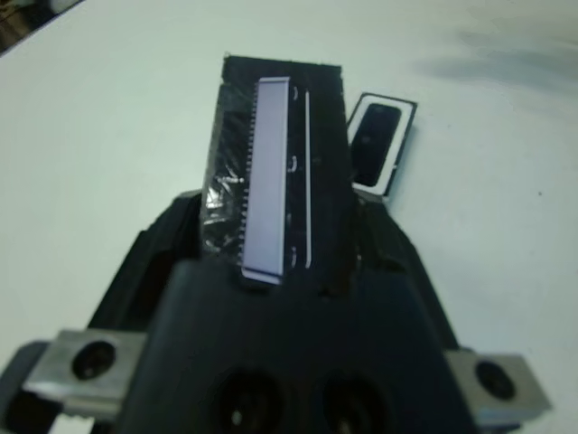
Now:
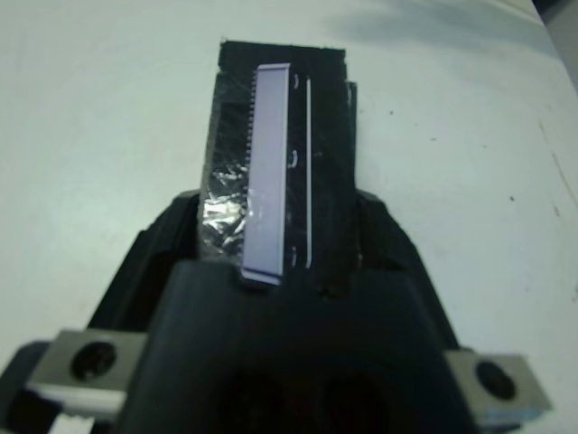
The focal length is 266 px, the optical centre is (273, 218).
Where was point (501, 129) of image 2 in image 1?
[546, 149]
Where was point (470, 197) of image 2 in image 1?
[498, 190]
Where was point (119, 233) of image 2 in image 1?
hidden
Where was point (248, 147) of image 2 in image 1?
moved
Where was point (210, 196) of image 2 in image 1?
moved
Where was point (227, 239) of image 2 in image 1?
moved
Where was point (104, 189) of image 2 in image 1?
hidden
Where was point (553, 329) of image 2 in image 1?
[549, 290]
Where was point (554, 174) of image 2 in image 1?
out of view
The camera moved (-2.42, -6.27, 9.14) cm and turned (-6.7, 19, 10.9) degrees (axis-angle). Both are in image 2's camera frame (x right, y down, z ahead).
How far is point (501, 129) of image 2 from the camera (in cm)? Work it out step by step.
Match in image 1: (546, 149)
Lens distortion: too large to triangulate
Depth: about 18.1 cm
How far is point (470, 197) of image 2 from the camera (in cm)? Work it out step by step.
Match in image 1: (498, 190)
Lens distortion: small
Corrected for the turn = (498, 190) rotated by (6.7, -19, -10.9) degrees = (370, 138)
Disparity in x = 370 - 470 = -100 px
Pixels from centre = 370 - 273 = 97 px
Depth = (focal length * move right - pixels from centre * move ahead) / disparity = (266 * (-2.42) - 97 * 9.14) / (-100) = (-643.72 - 886.58) / (-100) = -1530.3 / (-100) = 15.3 cm
